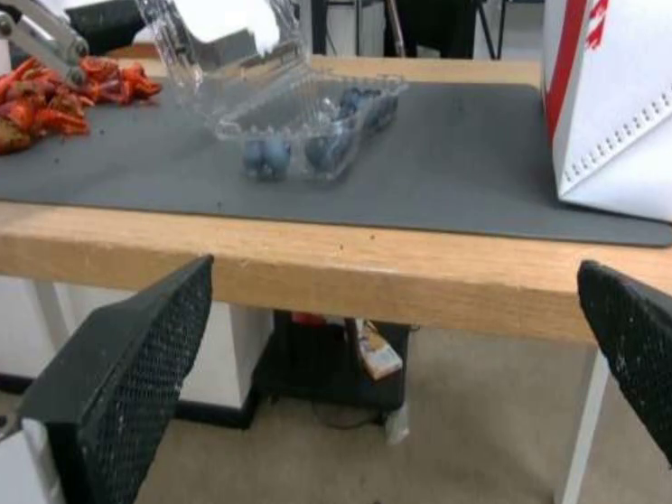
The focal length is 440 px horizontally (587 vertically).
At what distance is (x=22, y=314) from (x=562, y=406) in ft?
5.300

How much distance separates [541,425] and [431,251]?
118.3 cm

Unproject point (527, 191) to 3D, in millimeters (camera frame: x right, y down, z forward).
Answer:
(125, -30, 280)

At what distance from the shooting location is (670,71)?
8.50 inches

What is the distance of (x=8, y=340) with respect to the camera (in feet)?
4.546

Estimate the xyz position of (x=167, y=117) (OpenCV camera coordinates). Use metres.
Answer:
(-0.172, -0.103, 0.458)

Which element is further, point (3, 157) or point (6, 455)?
point (3, 157)

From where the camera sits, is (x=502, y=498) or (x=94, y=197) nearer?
(x=94, y=197)

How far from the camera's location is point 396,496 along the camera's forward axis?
1.065 meters

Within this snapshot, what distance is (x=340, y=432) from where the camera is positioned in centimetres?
121.8

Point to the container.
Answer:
[310,126]

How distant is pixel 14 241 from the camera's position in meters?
0.259

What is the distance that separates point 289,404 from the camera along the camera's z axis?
1309 mm

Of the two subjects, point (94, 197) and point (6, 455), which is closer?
point (6, 455)

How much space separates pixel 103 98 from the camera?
1.670ft

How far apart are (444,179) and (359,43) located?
1755mm

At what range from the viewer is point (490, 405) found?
1.276 metres

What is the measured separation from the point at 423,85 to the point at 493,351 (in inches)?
41.60
